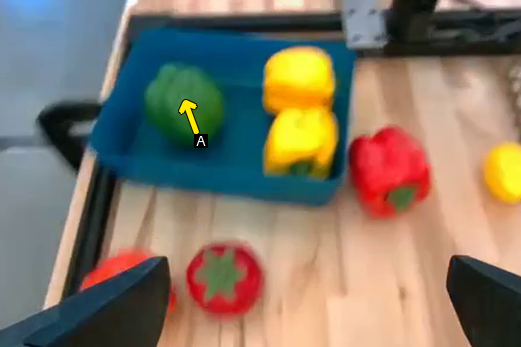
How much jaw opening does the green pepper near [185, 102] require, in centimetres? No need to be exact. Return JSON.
{"value_cm": 8}
